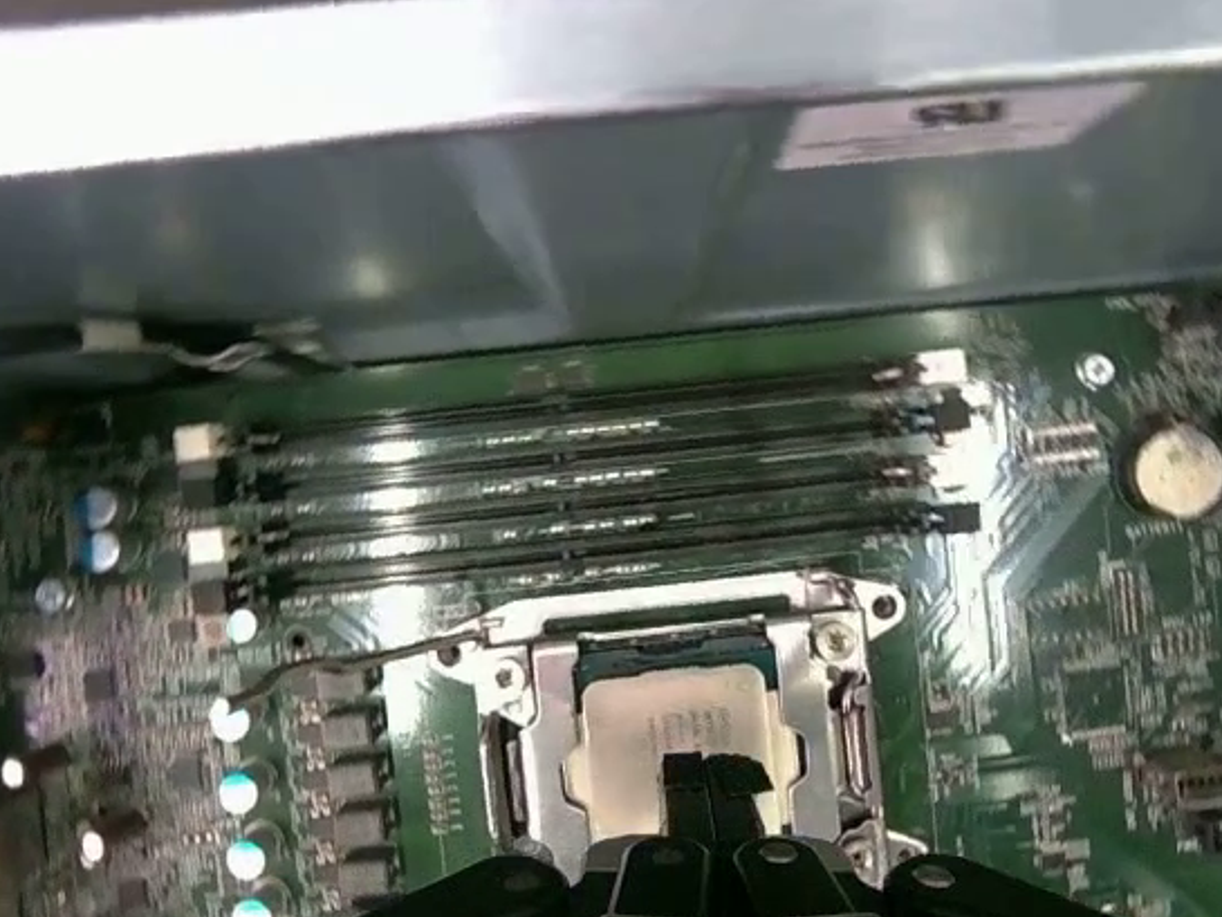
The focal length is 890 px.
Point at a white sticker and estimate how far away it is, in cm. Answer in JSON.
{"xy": [1007, 119], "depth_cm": 8.2}
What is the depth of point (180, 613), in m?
0.19
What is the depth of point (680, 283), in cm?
14.7
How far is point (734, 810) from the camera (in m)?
0.14
